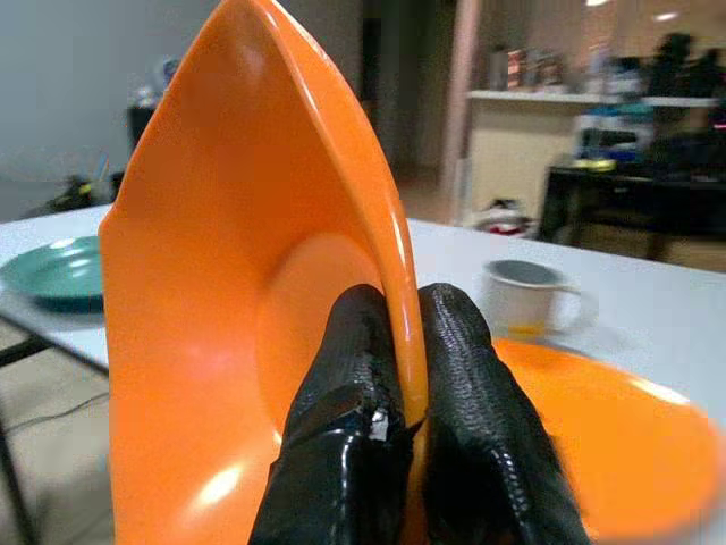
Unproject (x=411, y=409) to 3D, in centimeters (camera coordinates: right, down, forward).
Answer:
(0.7, 2.0, 6.3)

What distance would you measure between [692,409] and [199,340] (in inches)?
14.50

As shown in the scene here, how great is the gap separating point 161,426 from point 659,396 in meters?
0.37

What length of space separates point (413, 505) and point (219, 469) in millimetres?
143

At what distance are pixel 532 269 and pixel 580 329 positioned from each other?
101mm

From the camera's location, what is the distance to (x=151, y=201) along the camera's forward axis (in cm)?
18.0

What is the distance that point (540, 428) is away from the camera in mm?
62

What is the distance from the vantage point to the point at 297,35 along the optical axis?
8.3 cm

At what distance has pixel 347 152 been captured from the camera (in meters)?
0.07

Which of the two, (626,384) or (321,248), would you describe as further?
(626,384)

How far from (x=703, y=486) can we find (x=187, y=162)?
0.35 metres

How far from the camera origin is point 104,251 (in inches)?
7.48

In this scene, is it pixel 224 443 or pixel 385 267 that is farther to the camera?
pixel 224 443

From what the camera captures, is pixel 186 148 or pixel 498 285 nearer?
pixel 186 148

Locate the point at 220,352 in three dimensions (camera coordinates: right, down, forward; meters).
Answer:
(-0.061, 0.036, 0.195)

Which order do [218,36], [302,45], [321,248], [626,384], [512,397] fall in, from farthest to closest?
[626,384] → [321,248] → [218,36] → [302,45] → [512,397]

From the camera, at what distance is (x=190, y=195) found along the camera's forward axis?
17.6 cm

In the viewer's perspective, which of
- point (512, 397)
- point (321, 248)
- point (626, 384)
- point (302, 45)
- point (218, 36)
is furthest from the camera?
point (626, 384)

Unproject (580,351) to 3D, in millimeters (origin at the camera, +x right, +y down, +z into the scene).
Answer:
(219, 85, 463)

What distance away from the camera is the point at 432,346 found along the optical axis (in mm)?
69

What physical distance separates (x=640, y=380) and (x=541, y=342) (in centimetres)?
8.5

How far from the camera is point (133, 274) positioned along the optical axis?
0.633 ft

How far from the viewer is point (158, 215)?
183mm
